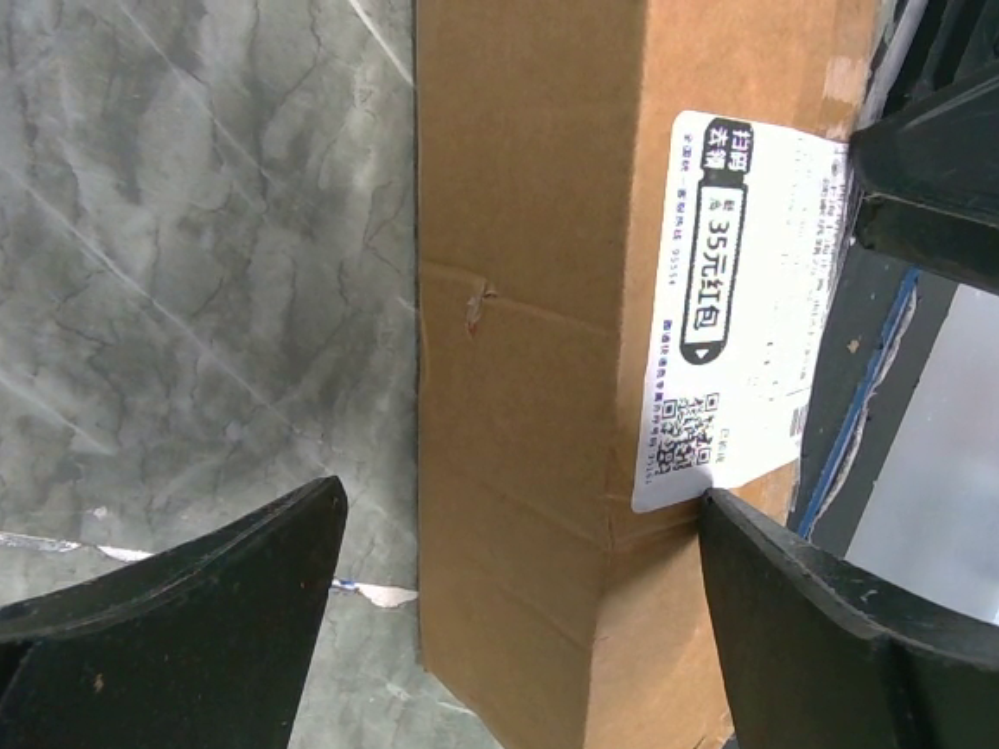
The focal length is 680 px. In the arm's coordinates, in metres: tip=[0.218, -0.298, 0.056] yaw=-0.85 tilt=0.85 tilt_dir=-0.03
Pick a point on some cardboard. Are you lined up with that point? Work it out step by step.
Cardboard: at (564, 609)
Where the gripper would land, going straight down: (517, 499)
Offset right in the image ≈ 0.000 m
Offset up in the image ≈ -0.018 m
Image right, in the arm's axes = (cos(yaw), sin(yaw)) = (cos(-0.85), sin(-0.85)) = (0.660, -0.751)
Image up, in the arm's axes = (-sin(yaw), cos(yaw)) = (0.751, 0.660)
Move = offset right × image right + offset up × image up = 0.000 × (0.660, -0.751) + (-0.018) × (0.751, 0.660) = (-0.014, -0.012) m
New position = tip + move = (0.218, -0.298) + (-0.014, -0.012) = (0.204, -0.310) m
Length of the move = √((-0.014)² + (-0.012)²) = 0.018 m
Lined up (within 0.02 m)? 0.018 < 0.02, so yes
